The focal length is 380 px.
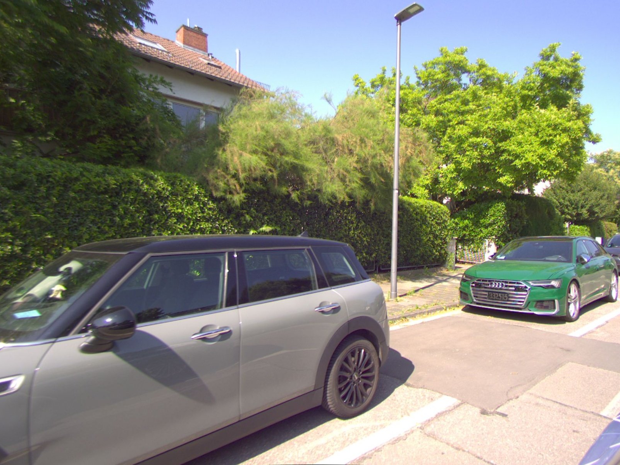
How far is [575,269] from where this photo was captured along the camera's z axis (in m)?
6.58

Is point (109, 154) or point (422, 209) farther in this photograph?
point (422, 209)

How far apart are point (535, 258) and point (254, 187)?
574 centimetres

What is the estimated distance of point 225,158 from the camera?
7215 mm

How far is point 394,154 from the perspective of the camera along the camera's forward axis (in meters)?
9.63

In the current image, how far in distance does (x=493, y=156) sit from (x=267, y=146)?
38.5 feet

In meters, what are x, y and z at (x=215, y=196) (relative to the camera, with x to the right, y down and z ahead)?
(-1.84, -0.68, 7.51)

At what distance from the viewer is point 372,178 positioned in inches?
346

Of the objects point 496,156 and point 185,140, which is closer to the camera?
point 185,140

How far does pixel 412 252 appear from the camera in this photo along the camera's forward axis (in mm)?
11797

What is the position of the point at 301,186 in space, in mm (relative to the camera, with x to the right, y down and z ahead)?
(-183, -960, 8442)

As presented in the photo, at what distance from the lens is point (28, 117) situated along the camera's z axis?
349 inches

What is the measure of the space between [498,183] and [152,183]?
13.3 metres

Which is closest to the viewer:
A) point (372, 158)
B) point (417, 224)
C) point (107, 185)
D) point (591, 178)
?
point (107, 185)

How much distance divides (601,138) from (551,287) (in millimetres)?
13463

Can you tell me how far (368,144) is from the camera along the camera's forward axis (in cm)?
830

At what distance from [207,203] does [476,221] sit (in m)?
12.1

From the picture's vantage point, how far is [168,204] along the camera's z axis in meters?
6.83

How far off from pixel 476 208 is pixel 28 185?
15.1m

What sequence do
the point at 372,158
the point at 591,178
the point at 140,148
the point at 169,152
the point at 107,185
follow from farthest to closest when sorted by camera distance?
the point at 591,178, the point at 140,148, the point at 372,158, the point at 169,152, the point at 107,185

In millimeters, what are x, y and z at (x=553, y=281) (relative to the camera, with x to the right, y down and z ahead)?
(4032, 775, 6317)

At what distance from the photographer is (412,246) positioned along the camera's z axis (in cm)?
1176

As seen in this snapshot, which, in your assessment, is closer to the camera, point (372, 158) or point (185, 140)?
point (372, 158)
